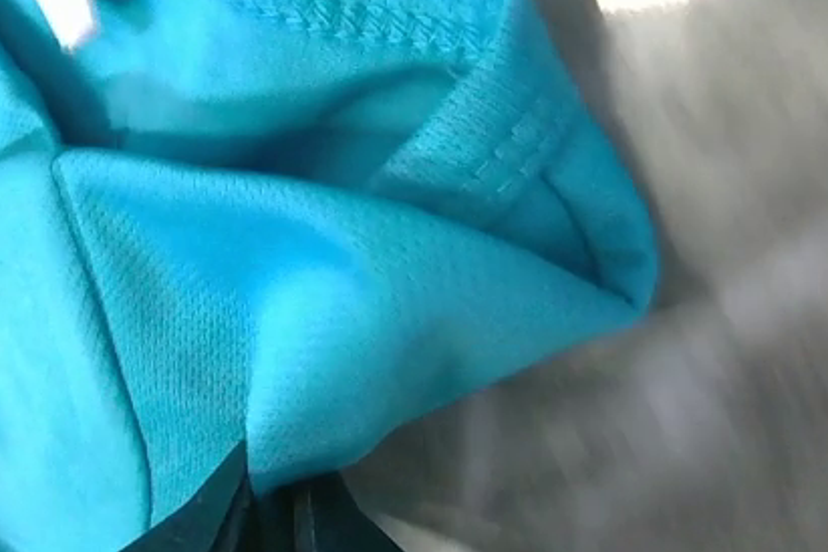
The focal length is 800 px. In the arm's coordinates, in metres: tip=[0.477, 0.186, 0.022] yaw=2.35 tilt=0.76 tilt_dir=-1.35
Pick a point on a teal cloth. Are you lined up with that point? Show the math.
Teal cloth: pixel (319, 198)
Spot straight below the gripper: (288, 450)
Error right in the image ~ 0.015 m
Error up in the image ~ 0.054 m
Image right, in the arm's axes = (cos(yaw), sin(yaw)) = (cos(2.35), sin(2.35)) = (-0.703, 0.711)
Image up, in the arm's axes = (-sin(yaw), cos(yaw)) = (-0.711, -0.703)
Move = error right * image right + error up * image up = 0.015 * (-0.703, 0.711) + 0.054 * (-0.711, -0.703) = (-0.049, -0.027) m
Goal = tip + move = (0.477, 0.186) + (-0.049, -0.027) = (0.428, 0.159) m
Distance to move = sqrt((-0.049)**2 + (-0.027)**2) = 0.056 m
Lined up (within 0.02 m)? 0.056 >= 0.02, so no
